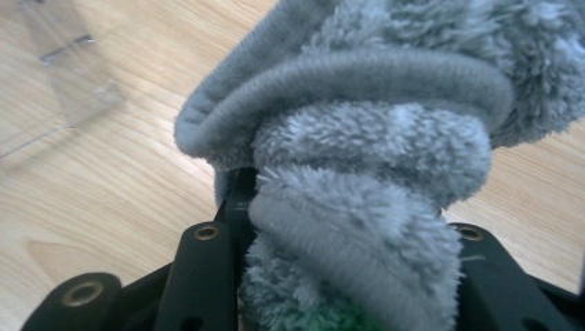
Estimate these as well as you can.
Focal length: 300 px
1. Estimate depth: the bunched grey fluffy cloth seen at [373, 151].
6.2 cm.
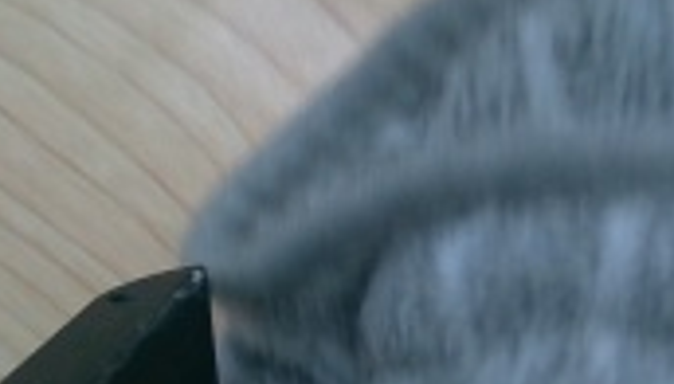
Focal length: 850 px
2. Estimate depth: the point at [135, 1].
16.9 cm.
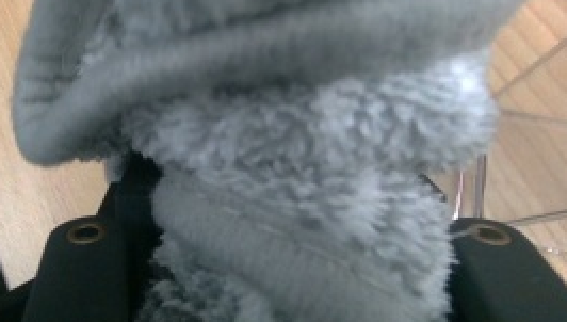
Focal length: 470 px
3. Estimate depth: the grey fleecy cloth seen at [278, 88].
6.6 cm.
